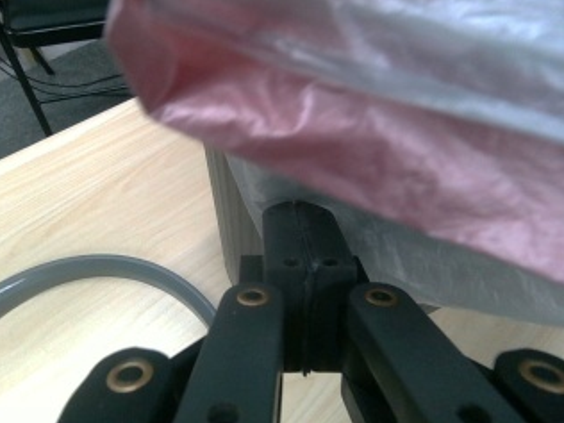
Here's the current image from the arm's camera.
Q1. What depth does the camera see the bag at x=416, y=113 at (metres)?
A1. 0.08 m.

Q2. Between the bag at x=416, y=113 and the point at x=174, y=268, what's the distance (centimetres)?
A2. 30 cm.

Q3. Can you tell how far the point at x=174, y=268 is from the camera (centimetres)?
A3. 34 cm.

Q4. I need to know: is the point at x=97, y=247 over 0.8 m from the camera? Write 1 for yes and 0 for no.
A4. 0

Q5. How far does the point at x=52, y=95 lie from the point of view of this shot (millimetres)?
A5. 1280 mm.

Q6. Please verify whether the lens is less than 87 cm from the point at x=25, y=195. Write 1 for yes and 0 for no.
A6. 1

